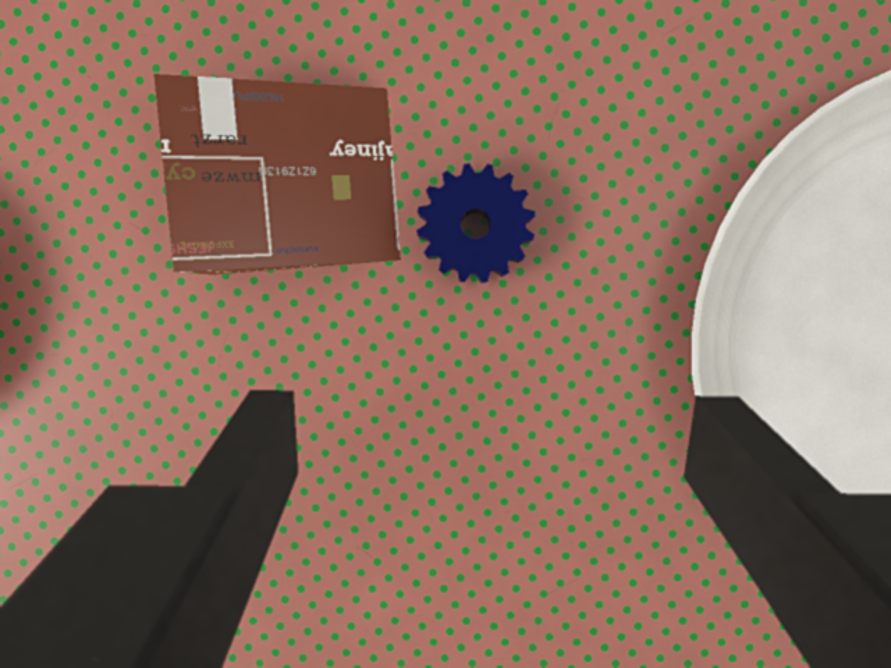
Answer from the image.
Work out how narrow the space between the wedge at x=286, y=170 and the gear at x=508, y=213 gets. roughly 0.008m
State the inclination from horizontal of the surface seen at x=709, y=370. roughly 41°
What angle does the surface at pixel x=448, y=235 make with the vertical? roughly 90°
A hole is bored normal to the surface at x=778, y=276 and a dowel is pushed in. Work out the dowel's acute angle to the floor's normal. roughly 0°
